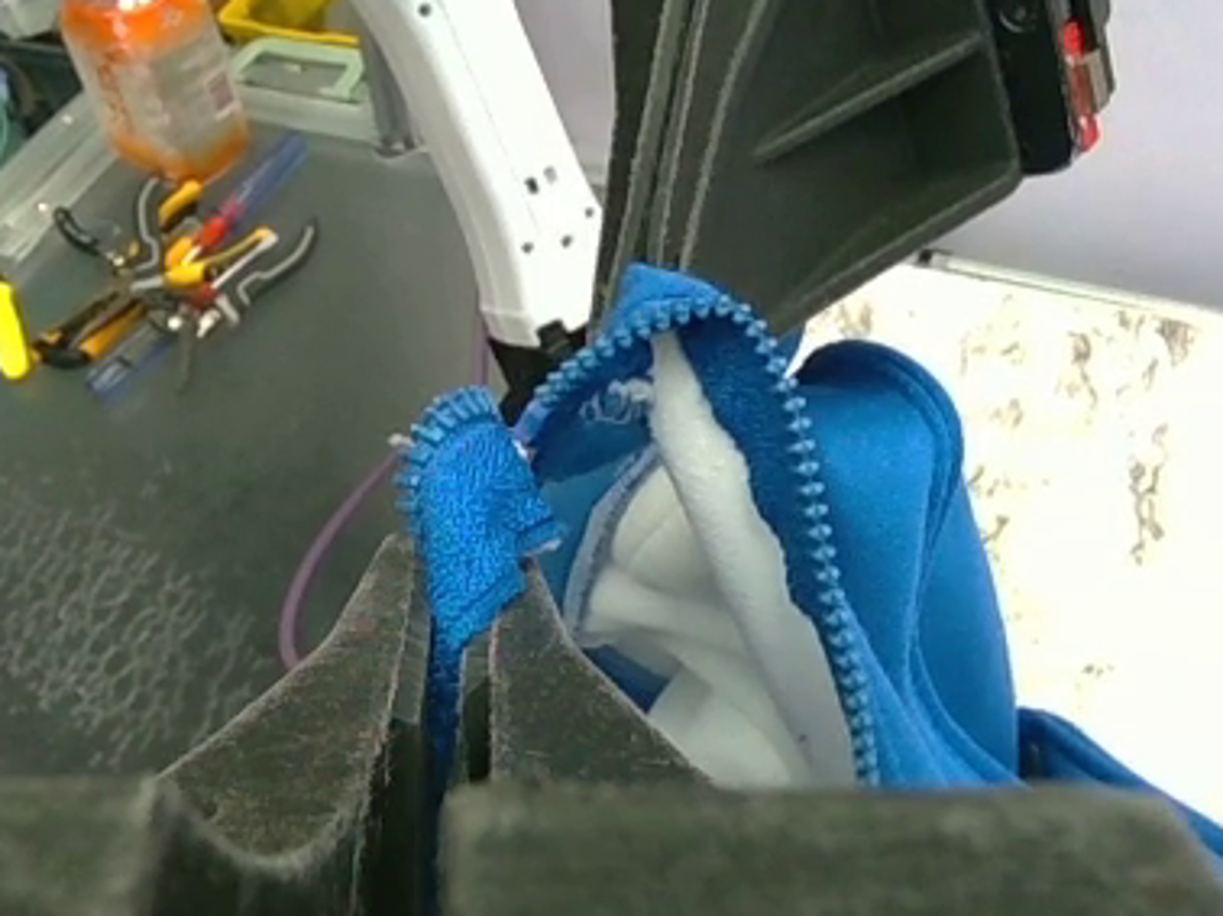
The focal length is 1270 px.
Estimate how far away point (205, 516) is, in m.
0.716
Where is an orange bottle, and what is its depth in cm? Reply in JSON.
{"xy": [137, 14], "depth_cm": 82.4}
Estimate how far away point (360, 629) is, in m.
0.110
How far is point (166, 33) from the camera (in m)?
0.834
